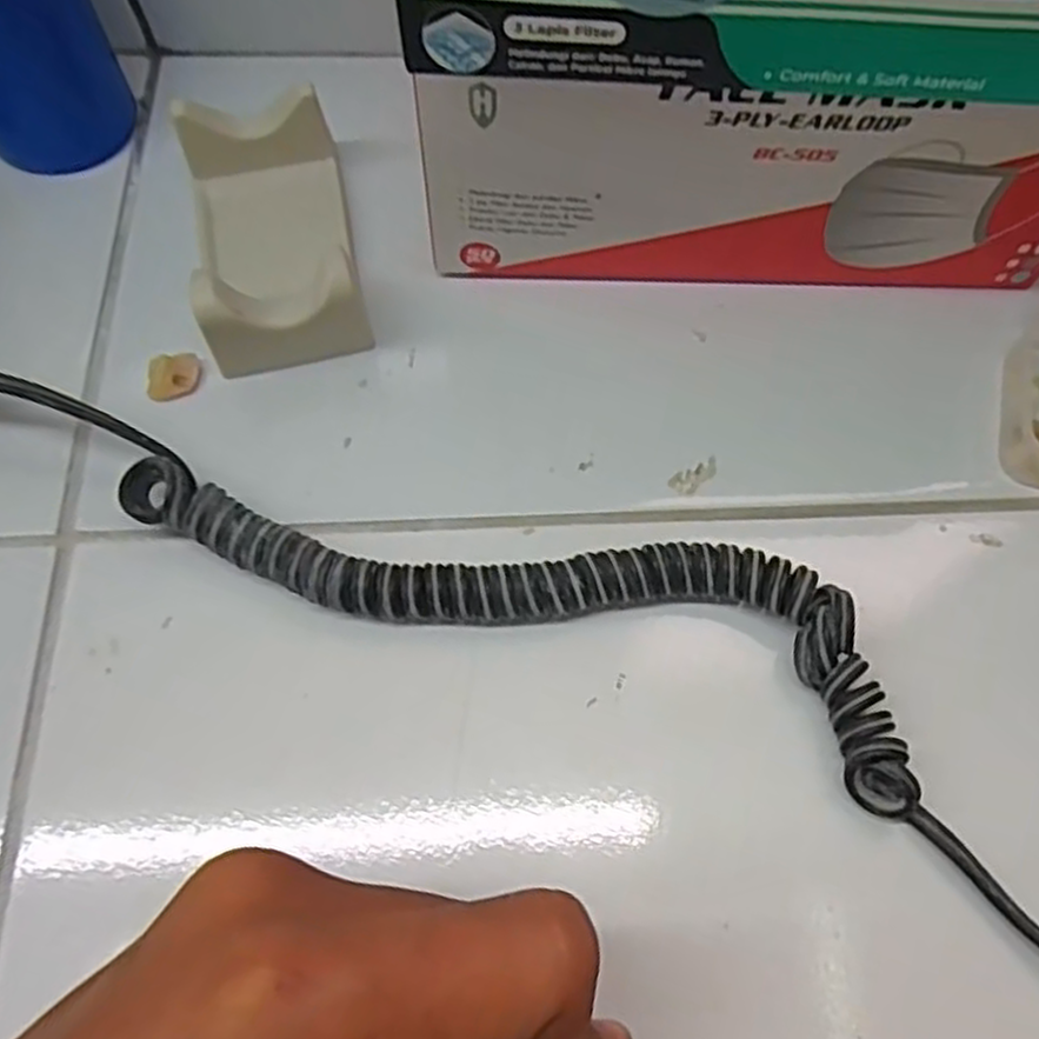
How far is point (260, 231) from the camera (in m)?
0.247
